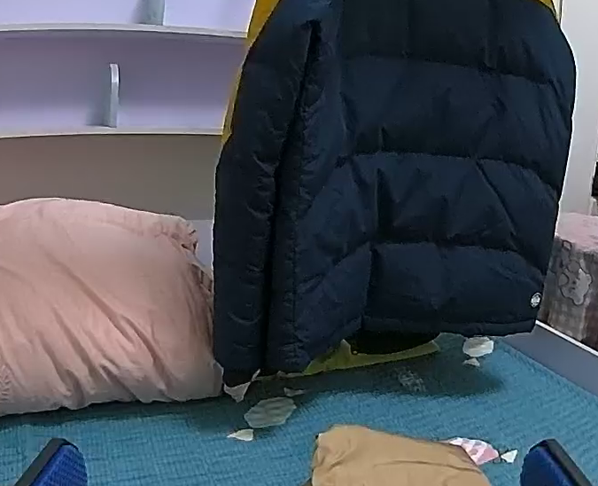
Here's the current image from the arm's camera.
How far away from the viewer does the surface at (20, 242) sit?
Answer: From the lens, the surface at (20, 242) is about 78.3 centimetres away.
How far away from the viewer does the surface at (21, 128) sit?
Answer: From the lens, the surface at (21, 128) is about 113.8 centimetres away.
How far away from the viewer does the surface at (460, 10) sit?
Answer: From the lens, the surface at (460, 10) is about 70.8 centimetres away.
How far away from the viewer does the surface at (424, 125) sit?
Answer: From the lens, the surface at (424, 125) is about 73.5 centimetres away.
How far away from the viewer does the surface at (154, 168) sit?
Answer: From the lens, the surface at (154, 168) is about 130.0 centimetres away.
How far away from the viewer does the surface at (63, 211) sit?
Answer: From the lens, the surface at (63, 211) is about 91.6 centimetres away.
